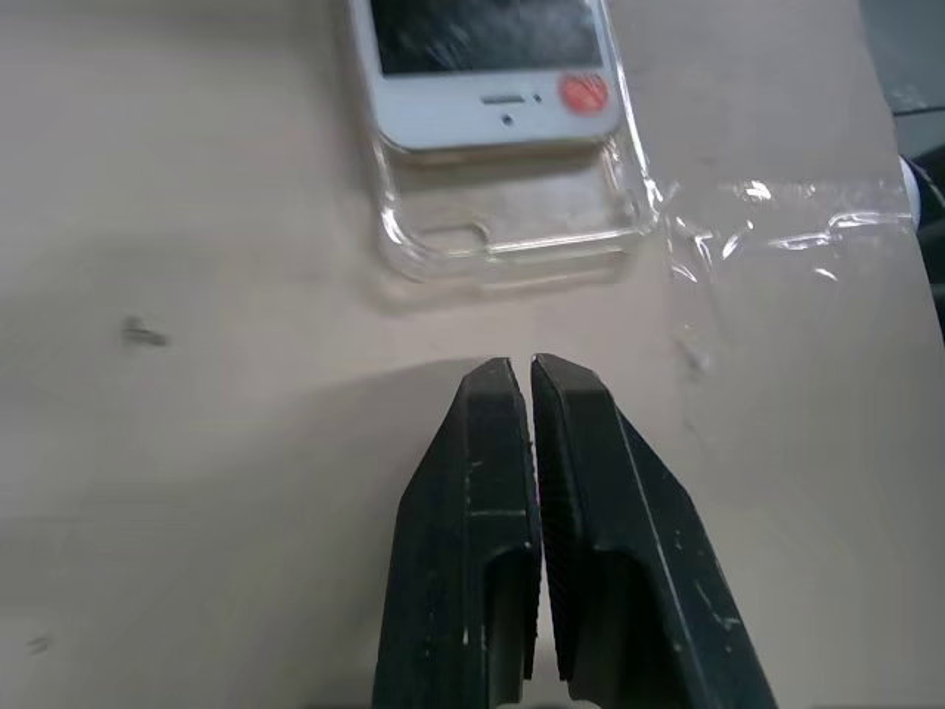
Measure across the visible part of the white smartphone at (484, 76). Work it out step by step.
True span ≈ 5.5 cm
Opposite edges: (366, 76), (614, 76)
Span in the image = 614 − 366 = 248 px
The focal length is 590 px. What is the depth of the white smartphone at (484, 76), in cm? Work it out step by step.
Distance = focal length × true span / span in the image = 590 × 5.5 / 248 = 13.1 cm
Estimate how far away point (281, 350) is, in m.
0.106
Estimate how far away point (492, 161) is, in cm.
12.4
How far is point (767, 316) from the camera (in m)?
0.130
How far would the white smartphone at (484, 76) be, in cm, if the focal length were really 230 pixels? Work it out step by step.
Distance = focal length × true span / span in the image = 230 × 5.5 / 248 = 5.1 cm
